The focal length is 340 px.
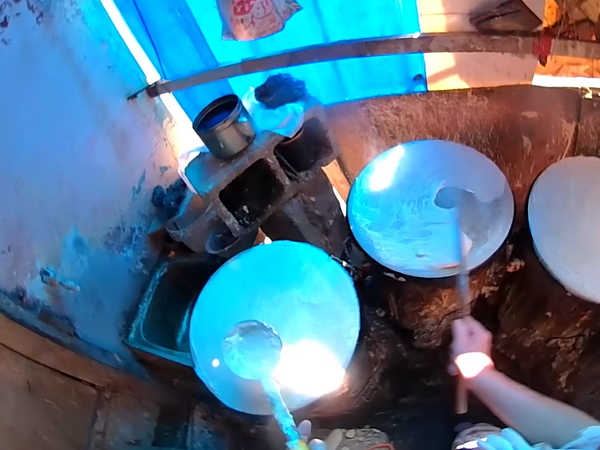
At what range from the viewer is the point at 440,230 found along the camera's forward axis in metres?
0.64

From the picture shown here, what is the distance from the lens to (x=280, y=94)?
0.82 meters

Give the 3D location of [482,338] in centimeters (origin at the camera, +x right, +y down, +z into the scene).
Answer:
(28.5, 18.7, 45.4)

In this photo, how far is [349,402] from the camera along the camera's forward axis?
0.75 meters

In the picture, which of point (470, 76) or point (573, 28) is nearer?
point (573, 28)

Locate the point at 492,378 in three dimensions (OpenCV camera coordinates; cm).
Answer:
(27.7, 23.3, 39.6)

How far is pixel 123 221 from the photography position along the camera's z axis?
104.1 cm

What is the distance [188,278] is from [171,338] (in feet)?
0.93

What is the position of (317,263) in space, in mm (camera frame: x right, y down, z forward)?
(36, 81, 699)

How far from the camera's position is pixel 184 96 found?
1.14 meters

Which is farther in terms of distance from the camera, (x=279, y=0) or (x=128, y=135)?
(x=128, y=135)

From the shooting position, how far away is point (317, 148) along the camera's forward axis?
93.3cm

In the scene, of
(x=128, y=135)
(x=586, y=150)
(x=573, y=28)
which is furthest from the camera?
(x=128, y=135)

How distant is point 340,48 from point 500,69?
0.44 metres

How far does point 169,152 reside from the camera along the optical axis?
48.88 inches

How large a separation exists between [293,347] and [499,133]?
2.807ft

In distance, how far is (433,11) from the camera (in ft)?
2.06

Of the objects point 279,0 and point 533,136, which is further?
point 533,136

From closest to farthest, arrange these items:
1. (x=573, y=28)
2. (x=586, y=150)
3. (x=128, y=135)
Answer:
(x=573, y=28)
(x=586, y=150)
(x=128, y=135)

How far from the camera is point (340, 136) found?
1.09 m

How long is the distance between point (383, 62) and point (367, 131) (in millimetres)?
262

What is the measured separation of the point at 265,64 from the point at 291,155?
0.912ft

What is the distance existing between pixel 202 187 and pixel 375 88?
56.9 cm
